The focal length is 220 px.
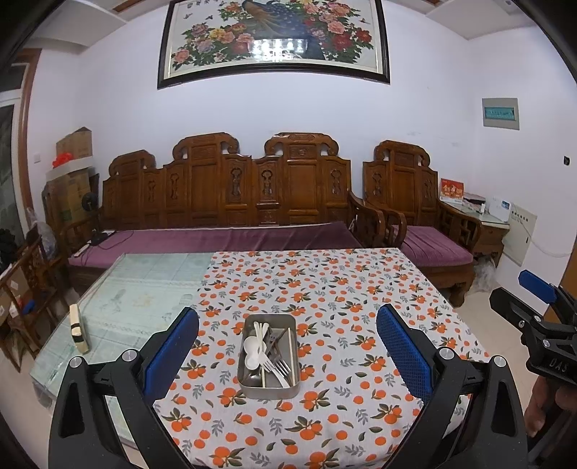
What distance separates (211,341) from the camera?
0.501 m

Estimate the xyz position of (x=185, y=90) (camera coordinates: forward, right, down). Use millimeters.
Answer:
(1241, -778, -1174)

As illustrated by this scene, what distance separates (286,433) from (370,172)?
1.618 m

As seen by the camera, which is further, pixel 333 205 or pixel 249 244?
pixel 333 205

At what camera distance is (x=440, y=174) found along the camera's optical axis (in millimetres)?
1495

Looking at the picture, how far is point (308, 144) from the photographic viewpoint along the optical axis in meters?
1.442

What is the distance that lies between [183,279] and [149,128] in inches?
55.62

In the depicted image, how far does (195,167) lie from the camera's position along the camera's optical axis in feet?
4.772

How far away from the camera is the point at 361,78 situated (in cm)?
124.9

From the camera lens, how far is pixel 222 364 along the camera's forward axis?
1.441 feet

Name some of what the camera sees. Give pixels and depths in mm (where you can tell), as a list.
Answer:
- white plastic spoon [251, 349]: 458 mm
- silver metal fork [278, 360]: 431 mm
- rectangular stainless-steel tray [269, 388]

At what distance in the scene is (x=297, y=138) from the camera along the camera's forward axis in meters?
1.424

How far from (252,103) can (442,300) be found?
160.1cm

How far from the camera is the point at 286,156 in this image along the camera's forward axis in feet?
4.805

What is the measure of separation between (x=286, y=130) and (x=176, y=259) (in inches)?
44.50

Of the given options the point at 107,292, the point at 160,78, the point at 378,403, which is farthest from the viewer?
the point at 160,78

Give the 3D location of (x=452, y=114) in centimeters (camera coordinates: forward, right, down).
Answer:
(130.3, 147.0, -117.3)

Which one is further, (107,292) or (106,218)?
(106,218)
